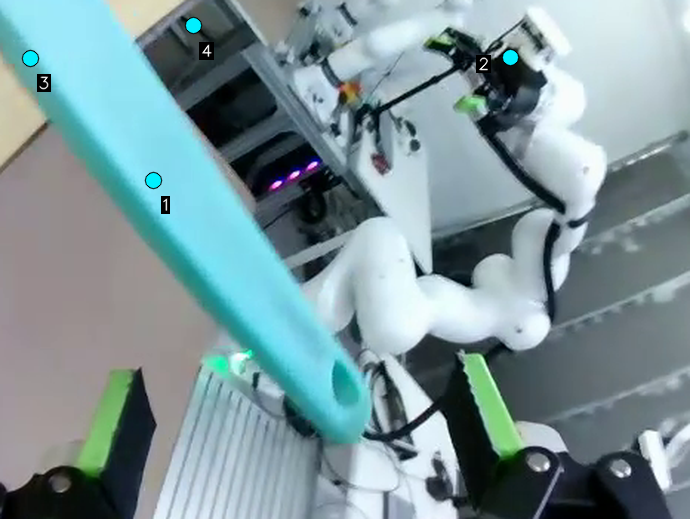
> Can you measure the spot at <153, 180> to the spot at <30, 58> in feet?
0.1 ft.
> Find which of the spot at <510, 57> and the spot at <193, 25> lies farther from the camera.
The spot at <193, 25>.
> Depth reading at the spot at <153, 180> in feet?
0.3 ft.
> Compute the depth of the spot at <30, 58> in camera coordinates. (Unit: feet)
0.3 ft.
